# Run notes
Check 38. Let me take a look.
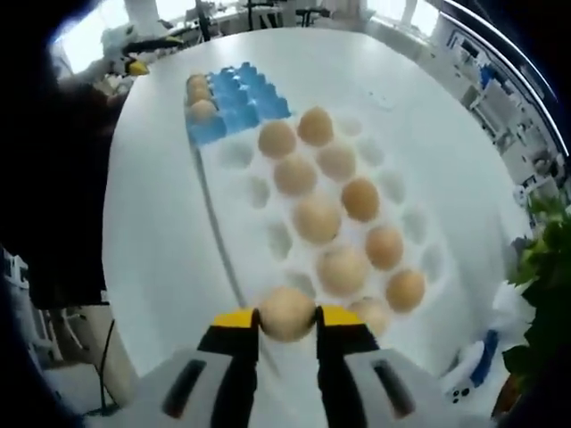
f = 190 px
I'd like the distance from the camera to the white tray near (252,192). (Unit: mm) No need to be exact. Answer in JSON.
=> {"result_mm": 187}
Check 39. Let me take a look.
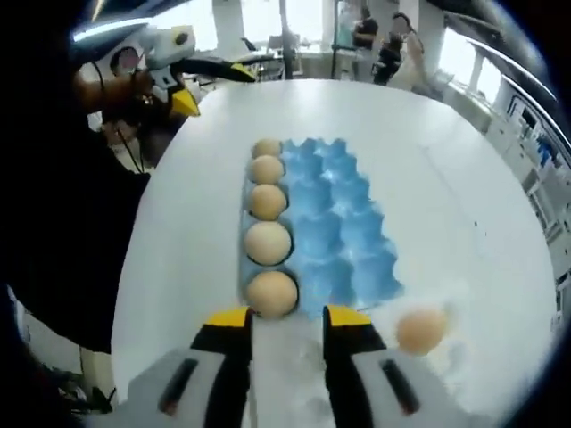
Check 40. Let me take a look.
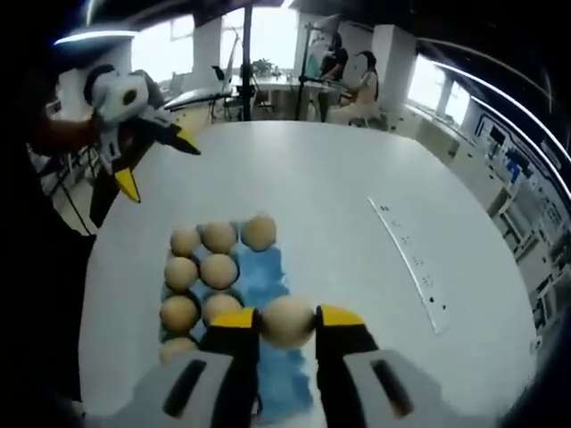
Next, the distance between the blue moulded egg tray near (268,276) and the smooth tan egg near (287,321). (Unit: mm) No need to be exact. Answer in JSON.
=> {"result_mm": 117}
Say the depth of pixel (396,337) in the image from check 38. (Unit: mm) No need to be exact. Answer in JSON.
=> {"result_mm": 138}
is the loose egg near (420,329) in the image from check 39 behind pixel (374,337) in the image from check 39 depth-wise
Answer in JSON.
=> {"result": true}
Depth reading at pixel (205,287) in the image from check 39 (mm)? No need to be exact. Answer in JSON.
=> {"result_mm": 184}
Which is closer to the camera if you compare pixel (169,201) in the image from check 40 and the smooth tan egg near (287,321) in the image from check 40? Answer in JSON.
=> {"result": "smooth tan egg near (287,321) in the image from check 40"}
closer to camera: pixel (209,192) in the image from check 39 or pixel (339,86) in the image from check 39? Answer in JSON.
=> {"result": "pixel (209,192) in the image from check 39"}
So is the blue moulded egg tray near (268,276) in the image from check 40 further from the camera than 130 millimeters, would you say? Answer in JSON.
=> {"result": true}
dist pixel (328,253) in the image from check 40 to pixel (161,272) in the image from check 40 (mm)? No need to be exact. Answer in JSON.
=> {"result_mm": 246}
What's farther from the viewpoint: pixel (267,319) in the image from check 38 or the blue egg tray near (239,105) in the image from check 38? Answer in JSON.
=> {"result": "blue egg tray near (239,105) in the image from check 38"}
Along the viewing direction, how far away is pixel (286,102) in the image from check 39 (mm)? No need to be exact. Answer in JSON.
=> {"result_mm": 442}
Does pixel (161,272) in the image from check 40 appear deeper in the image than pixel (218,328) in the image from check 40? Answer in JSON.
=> {"result": true}
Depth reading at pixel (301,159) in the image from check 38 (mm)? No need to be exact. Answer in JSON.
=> {"result_mm": 188}
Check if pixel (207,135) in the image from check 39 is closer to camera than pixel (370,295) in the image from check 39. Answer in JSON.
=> {"result": false}
